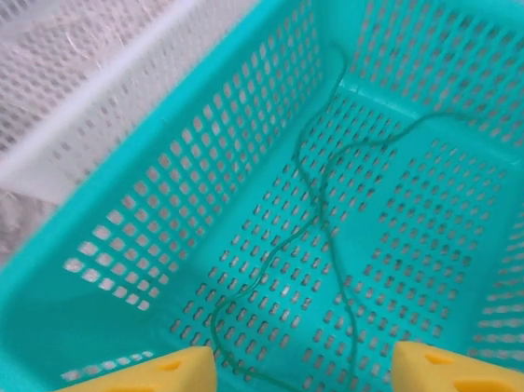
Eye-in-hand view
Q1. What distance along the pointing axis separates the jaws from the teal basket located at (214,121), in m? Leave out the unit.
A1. 0.171

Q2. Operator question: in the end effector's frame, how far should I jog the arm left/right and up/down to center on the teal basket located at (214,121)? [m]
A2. 0.055 to the left and 0.032 up

